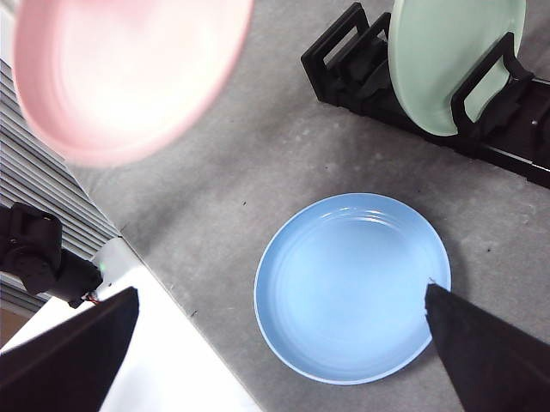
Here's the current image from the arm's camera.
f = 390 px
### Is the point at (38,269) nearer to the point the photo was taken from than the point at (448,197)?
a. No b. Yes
a. No

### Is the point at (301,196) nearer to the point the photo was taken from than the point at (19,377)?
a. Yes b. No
b. No

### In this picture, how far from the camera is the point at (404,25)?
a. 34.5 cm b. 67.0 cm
a. 34.5 cm

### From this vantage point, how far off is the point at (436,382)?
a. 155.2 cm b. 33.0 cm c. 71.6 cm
b. 33.0 cm

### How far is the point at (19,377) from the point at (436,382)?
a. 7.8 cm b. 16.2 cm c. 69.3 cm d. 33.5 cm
d. 33.5 cm

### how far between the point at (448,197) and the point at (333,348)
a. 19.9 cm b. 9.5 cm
a. 19.9 cm

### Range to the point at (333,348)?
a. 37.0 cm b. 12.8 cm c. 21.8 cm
a. 37.0 cm

